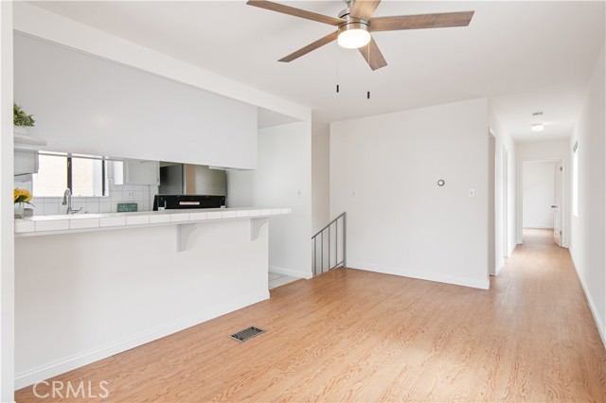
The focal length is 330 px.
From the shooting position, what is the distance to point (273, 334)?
289cm

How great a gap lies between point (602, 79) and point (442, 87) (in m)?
1.39

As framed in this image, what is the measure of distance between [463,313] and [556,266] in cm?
356

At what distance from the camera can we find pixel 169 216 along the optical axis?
2531mm

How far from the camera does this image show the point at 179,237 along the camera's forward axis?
2967 mm

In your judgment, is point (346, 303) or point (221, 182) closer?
point (346, 303)

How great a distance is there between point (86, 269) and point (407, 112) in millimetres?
4374

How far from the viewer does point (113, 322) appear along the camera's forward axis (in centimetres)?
253

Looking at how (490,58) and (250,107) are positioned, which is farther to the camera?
(250,107)

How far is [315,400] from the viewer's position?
6.42ft

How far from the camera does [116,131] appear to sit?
2.63 meters

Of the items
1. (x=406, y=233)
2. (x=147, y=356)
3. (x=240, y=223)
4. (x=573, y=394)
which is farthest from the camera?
(x=406, y=233)

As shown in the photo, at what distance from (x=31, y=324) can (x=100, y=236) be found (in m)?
0.69

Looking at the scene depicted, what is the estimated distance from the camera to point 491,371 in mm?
2291

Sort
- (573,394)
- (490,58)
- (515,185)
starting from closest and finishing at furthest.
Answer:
(573,394), (490,58), (515,185)

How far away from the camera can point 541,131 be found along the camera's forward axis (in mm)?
6508

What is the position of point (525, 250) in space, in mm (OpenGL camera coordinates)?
(5011, -1096, -7332)

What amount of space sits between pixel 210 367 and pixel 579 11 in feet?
11.7

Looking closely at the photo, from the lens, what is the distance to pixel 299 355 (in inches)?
99.2

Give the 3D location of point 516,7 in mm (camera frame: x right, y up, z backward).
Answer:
(1421, 1295, -2172)

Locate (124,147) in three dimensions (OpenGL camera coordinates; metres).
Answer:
(-1.46, 0.45, -2.68)

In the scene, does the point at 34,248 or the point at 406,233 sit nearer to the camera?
the point at 34,248

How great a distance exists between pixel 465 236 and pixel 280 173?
277 centimetres
